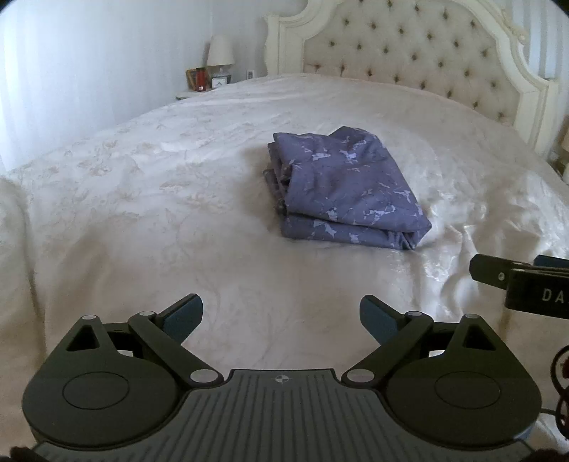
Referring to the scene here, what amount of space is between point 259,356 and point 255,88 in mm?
1139

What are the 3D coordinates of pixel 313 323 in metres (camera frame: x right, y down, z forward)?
(0.024, 0.068, 0.205)

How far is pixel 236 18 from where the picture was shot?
140.7cm

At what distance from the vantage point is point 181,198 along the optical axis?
13.67 inches

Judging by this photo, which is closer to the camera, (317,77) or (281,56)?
(317,77)

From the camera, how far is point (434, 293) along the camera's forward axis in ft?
0.74

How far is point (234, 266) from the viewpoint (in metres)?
0.25

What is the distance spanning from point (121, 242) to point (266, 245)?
0.17 m

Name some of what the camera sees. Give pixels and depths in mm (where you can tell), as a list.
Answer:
- bed (142, 220): 304 mm
- lamp (221, 53): 1471 mm
- small clock (218, 82)
- nightstand (192, 94)
- cream tufted headboard (409, 46): 1041 mm
- folded purple garment (347, 188)

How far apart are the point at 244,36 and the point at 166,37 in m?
0.56

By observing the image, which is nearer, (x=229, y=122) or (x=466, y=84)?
(x=229, y=122)

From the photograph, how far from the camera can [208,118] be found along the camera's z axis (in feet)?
2.20

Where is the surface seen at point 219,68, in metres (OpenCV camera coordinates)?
(-0.458, -1.218, 1.590)

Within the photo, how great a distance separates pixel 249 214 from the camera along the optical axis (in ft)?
1.07

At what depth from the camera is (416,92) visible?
3.617ft

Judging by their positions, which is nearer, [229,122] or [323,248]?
[323,248]

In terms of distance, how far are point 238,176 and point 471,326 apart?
0.38 metres

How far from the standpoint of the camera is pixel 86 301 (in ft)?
0.67
